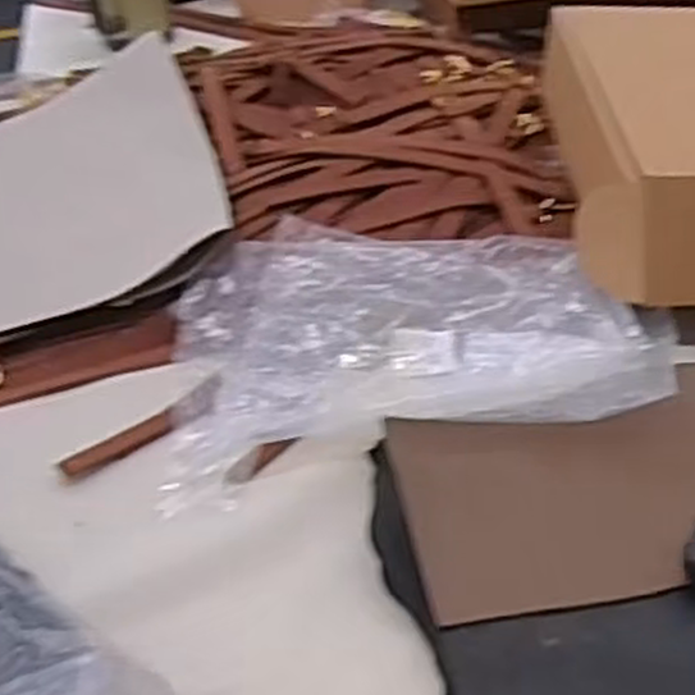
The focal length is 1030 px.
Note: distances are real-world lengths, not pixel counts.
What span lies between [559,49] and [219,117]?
29.2 centimetres

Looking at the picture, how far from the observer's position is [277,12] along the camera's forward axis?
4.151 feet

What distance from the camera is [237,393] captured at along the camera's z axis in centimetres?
63.4

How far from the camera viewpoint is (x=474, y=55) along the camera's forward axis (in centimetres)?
97.0

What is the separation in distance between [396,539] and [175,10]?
953mm

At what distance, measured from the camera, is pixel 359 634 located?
0.502m

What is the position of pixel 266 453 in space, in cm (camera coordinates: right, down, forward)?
(-4.7, 6.4, 62.1)

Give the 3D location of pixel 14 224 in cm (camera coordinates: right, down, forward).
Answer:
(-25.9, -9.4, 85.2)

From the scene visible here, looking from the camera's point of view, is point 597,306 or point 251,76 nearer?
point 597,306

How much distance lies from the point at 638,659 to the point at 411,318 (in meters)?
0.305

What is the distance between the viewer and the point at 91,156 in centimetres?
89.8

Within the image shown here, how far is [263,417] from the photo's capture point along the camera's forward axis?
0.620 metres

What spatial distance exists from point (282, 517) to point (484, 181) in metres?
0.349

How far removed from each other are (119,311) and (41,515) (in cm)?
18.4

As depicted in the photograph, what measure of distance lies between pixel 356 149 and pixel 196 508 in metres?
0.372

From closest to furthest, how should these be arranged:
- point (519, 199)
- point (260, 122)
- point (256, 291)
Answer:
1. point (256, 291)
2. point (519, 199)
3. point (260, 122)

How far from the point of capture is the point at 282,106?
920 mm

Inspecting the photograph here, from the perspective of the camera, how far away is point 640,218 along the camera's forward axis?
2.153 ft

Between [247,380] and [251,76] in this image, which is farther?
[251,76]

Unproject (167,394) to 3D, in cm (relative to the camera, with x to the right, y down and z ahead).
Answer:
(-11.2, 3.1, 66.2)

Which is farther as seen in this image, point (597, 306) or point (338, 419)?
point (597, 306)

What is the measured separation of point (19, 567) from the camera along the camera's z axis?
55.2cm

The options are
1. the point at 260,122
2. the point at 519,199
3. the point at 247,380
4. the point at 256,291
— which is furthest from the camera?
the point at 260,122
